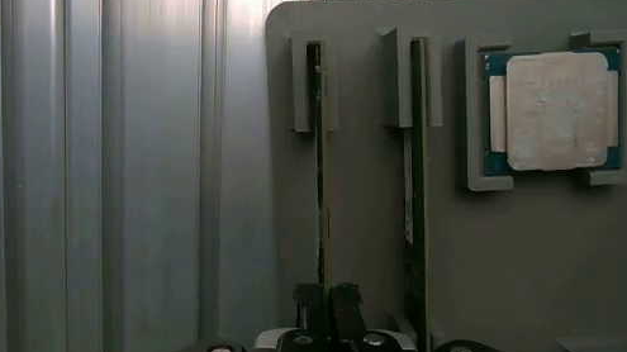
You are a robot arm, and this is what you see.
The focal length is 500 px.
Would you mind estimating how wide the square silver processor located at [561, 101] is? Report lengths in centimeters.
4.2 centimeters

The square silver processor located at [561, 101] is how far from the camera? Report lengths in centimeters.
18.3 centimeters

